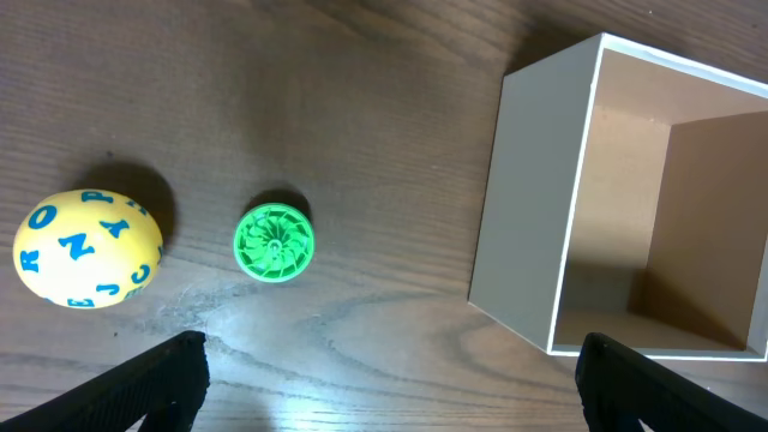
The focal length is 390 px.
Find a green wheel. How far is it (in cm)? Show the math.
Position in the image: (275, 244)
Opposite edges: (233, 243), (315, 243)
Size in the image = 315 - 233 = 82 px
Actual size: about 5.1 cm
Depth = focal length * actual size / size in the image = 390 * 5.1 / 82 = 24.3 cm
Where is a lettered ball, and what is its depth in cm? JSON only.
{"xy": [88, 250], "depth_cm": 19.0}
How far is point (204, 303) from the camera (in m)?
0.266
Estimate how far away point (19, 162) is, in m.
0.231
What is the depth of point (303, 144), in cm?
27.6
